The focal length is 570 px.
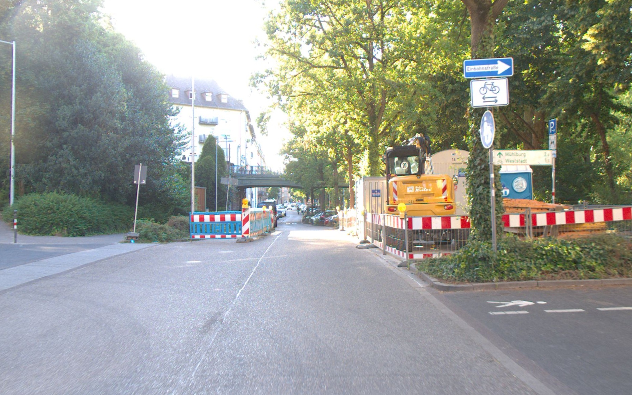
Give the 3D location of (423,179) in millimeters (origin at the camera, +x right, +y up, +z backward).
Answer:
(2931, 457, -15527)

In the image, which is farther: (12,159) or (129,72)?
(129,72)

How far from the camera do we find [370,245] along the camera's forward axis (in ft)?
56.3

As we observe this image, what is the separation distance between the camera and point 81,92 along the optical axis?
86.9 feet

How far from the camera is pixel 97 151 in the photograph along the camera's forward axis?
2519 centimetres

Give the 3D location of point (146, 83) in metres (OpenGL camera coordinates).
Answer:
(-9.15, 5.83, -30.66)

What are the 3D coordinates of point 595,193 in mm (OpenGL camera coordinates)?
(11274, 138, -23060)

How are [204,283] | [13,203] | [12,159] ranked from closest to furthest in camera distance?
[204,283] < [12,159] < [13,203]

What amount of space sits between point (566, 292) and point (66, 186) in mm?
22141

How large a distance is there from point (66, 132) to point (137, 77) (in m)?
5.75

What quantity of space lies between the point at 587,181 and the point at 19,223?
908 inches

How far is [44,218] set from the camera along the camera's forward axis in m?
21.6

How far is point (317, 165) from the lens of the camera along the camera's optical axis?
186 ft

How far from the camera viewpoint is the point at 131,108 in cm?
2709

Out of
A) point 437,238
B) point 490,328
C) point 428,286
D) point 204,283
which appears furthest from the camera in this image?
point 437,238

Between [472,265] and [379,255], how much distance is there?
5.13 metres

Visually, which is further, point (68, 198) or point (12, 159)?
point (12, 159)

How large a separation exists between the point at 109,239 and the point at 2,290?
39.2 feet

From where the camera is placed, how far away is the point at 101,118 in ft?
84.2

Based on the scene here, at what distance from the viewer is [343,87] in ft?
72.1

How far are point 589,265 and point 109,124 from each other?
21674mm

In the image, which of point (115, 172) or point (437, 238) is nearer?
point (437, 238)

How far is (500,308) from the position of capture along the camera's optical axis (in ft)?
24.5
